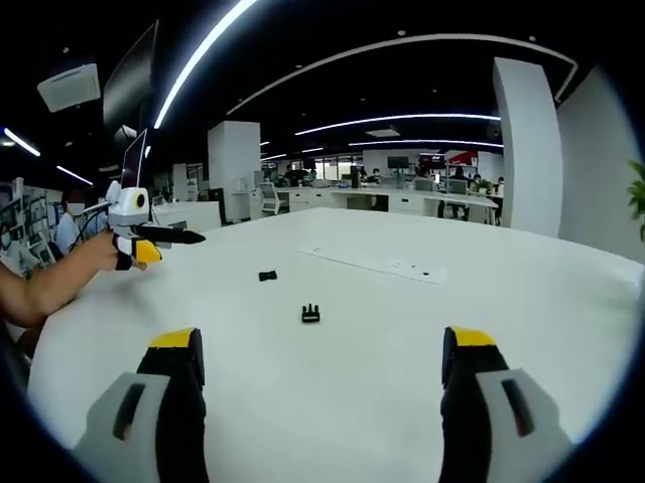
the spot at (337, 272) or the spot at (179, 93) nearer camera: The spot at (337, 272)
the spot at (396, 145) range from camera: 5.01 m
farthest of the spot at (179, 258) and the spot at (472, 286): The spot at (179, 258)
